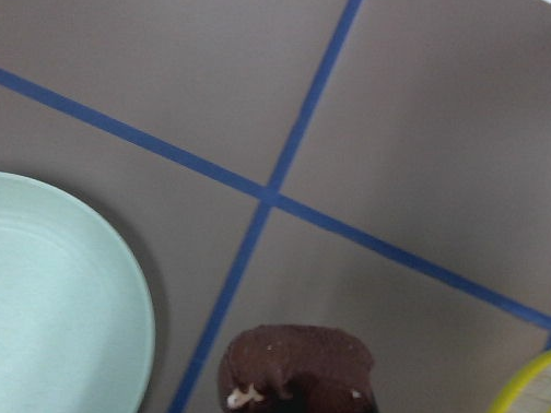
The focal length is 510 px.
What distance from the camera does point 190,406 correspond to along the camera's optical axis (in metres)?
0.33

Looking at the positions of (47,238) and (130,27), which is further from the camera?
(130,27)

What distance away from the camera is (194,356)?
32.9 centimetres

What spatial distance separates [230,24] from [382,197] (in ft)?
0.53

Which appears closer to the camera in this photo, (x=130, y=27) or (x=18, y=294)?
(x=18, y=294)

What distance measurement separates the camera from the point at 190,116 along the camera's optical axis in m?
0.35

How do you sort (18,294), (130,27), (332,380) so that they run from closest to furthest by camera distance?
(332,380), (18,294), (130,27)

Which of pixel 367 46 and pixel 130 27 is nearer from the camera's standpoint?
pixel 130 27

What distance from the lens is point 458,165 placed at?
0.38 meters

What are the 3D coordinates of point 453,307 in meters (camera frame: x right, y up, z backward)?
(0.130, -0.074, -0.367)

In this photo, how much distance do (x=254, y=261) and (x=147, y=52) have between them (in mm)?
159

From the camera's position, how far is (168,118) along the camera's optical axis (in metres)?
0.35

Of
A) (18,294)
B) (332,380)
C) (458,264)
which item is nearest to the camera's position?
(332,380)

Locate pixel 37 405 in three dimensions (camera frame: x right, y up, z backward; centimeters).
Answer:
(-14.4, -12.1, -30.6)

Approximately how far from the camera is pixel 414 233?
368 mm

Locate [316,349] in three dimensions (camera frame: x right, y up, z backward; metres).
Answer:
(0.012, -0.041, -0.145)

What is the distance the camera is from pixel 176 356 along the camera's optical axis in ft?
1.07

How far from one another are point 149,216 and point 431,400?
0.24 metres

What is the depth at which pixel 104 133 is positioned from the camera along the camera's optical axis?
0.34 metres

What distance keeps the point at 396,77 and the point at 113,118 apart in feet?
0.67

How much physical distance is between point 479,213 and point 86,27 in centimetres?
30.6

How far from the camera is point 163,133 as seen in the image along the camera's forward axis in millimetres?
344

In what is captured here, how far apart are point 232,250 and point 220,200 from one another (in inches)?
1.38
